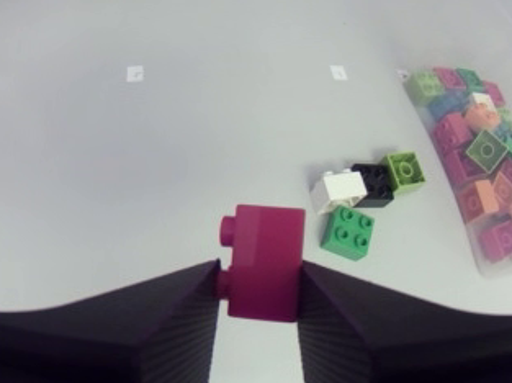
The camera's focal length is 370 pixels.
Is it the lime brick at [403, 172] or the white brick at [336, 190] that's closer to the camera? white brick
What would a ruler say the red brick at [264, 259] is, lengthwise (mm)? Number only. 32
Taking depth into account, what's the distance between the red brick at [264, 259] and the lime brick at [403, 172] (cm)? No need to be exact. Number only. 24
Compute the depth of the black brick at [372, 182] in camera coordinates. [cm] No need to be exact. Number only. 29
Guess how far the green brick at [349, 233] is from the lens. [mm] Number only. 263
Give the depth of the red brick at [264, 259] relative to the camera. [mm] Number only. 102
